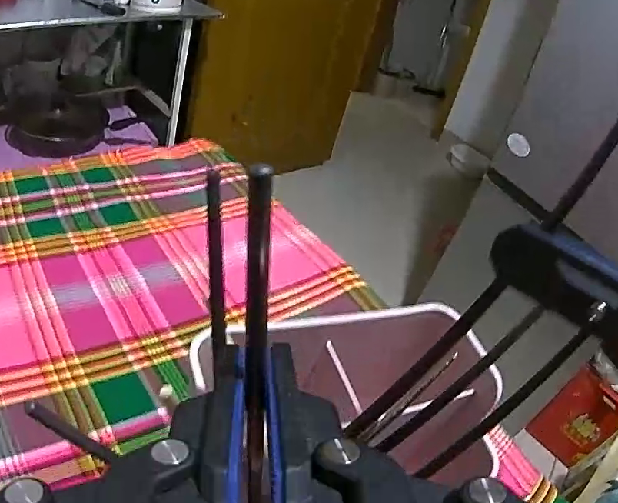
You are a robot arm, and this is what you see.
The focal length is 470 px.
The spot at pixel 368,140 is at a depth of 266 centimeters.
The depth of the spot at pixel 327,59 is 180 centimeters.
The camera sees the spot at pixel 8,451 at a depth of 24 centimeters.
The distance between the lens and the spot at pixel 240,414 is 9 centimeters.
